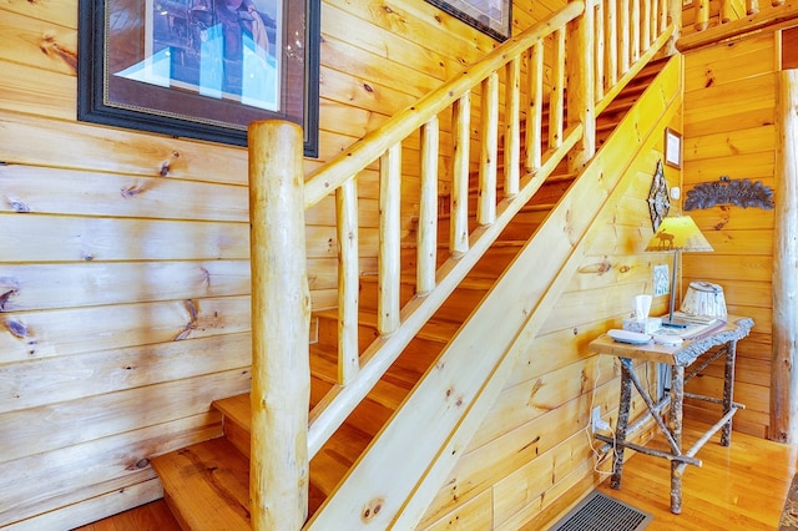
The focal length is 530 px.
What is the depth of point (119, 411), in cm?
233.4
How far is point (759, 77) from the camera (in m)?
3.722
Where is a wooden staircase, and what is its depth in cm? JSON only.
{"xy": [226, 455], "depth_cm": 242.6}
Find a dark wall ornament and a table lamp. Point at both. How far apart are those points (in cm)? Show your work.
Dark wall ornament: pixel (730, 195), depth ~ 385.3 cm
Table lamp: pixel (677, 243), depth ~ 300.6 cm
Gap across the image ~ 91.7 cm
Depth gap = 385.3 - 300.6 = 84.7 cm
Distance = sqrt(gap across the image**2 + depth gap**2) = sqrt(91.7**2 + 84.7**2) = 124.8 cm
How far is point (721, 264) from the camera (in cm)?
391.5
